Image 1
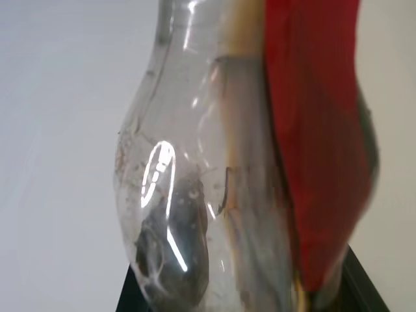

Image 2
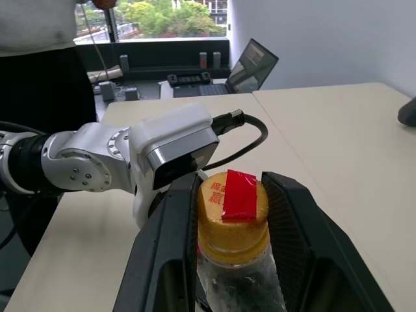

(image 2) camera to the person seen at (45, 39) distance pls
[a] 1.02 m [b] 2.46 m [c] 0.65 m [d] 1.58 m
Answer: c
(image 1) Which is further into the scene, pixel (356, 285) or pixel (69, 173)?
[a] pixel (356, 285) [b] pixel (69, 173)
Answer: b
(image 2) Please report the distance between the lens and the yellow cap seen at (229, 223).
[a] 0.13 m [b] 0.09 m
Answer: b
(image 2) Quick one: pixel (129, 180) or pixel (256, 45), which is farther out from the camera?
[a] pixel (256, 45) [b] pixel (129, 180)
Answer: a
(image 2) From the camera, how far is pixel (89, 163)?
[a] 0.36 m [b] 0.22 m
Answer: b
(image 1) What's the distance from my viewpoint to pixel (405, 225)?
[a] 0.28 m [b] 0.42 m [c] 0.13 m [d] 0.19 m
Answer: a
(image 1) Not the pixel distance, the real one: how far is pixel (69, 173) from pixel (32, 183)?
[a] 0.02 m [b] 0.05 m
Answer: b
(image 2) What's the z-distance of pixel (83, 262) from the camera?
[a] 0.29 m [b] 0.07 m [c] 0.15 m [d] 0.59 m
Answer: a
